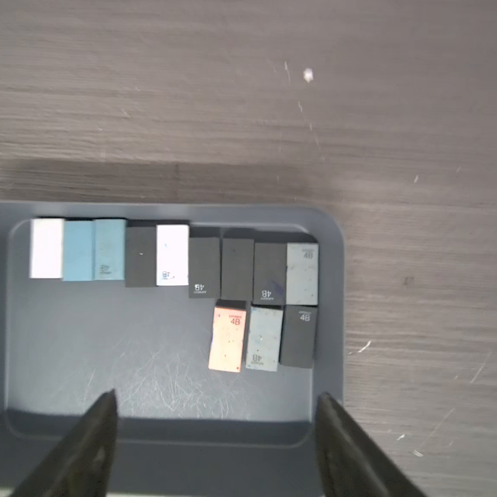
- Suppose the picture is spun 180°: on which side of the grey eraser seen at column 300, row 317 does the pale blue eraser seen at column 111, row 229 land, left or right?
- right
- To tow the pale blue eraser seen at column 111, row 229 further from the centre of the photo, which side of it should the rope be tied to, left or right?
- left
